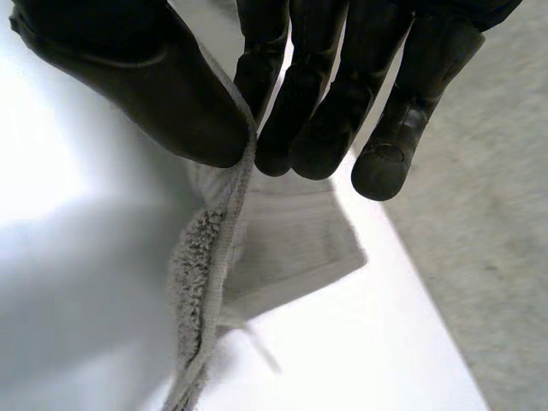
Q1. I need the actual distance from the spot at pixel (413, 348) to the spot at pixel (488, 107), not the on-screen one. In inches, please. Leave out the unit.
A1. 14.7

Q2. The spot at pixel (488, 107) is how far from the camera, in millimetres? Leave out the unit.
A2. 509

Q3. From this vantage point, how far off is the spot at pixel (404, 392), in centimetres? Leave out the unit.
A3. 39.2

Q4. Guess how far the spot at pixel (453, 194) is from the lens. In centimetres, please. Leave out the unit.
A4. 54.9

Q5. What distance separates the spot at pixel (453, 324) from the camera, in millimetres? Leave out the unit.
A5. 564

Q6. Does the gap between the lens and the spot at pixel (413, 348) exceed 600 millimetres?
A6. No

